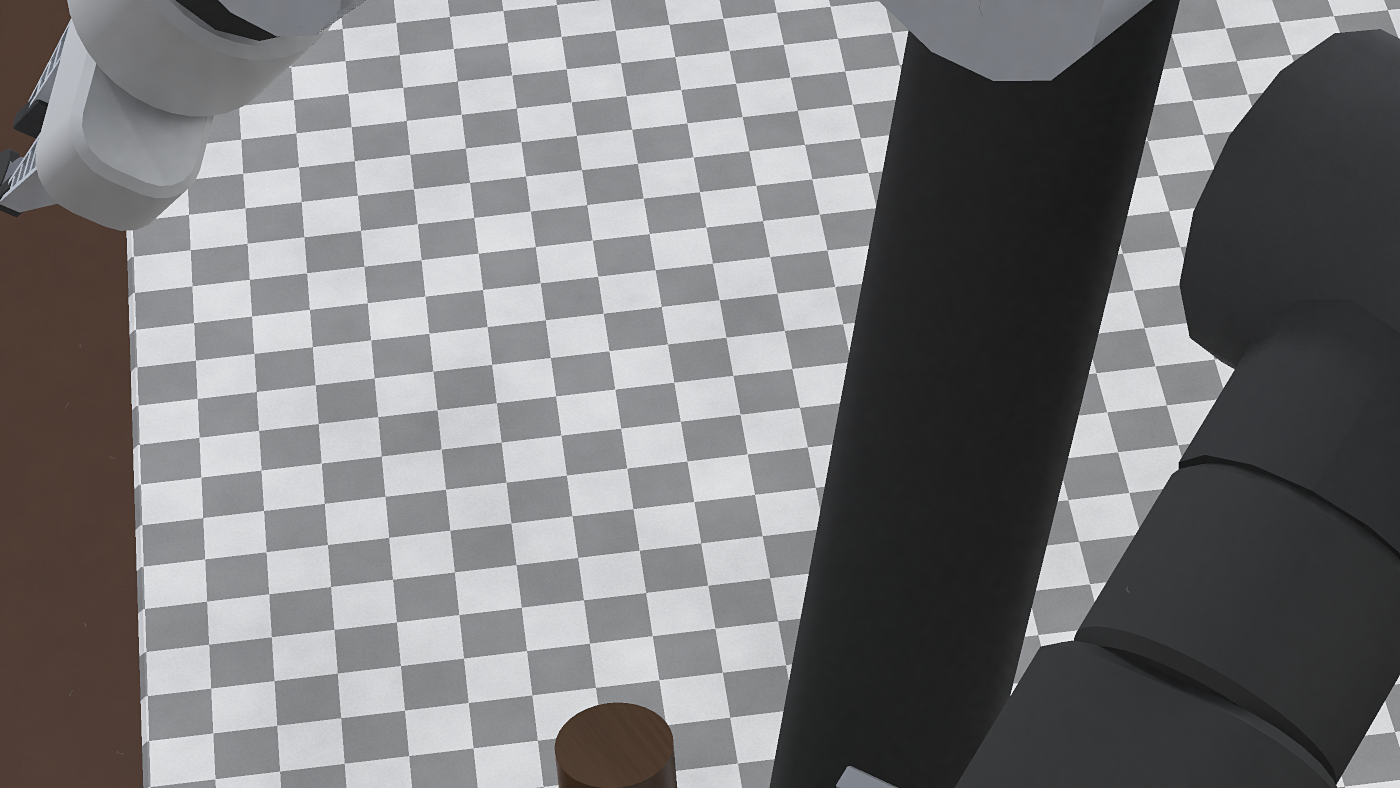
How far off is pixel (1309, 113) from whoever took this picture in meters?
Answer: 1.00 meters.
how far is it pixel (797, 605) to pixel (621, 572)
(Unit: meters)
Answer: 0.07 meters.
Quick one: depth of pixel (787, 241) in meters?
Answer: 1.77 meters.
Tell me the distance from the viewpoint to pixel (1256, 778). (Unit: meters)
Answer: 0.95 meters.
Is pixel (1376, 355) or is pixel (621, 572) the farther one from the camera?
Answer: Pixel (621, 572).
